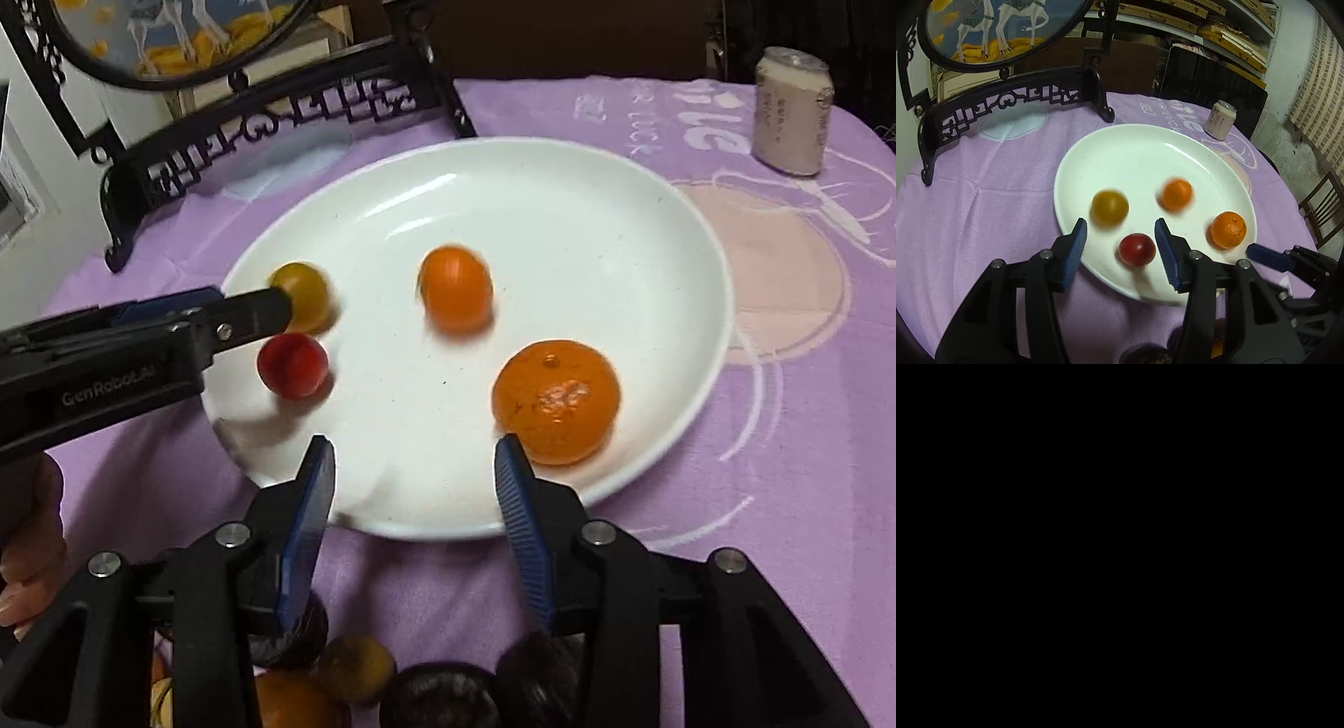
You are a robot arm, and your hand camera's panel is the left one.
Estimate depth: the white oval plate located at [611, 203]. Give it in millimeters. 238 mm
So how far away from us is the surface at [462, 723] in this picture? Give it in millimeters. 102 mm
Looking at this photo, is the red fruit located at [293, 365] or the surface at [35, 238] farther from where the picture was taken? the surface at [35, 238]
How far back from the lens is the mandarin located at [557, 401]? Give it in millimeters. 144 mm
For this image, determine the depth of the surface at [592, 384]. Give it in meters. 0.144 m
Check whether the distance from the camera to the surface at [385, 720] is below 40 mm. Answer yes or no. no
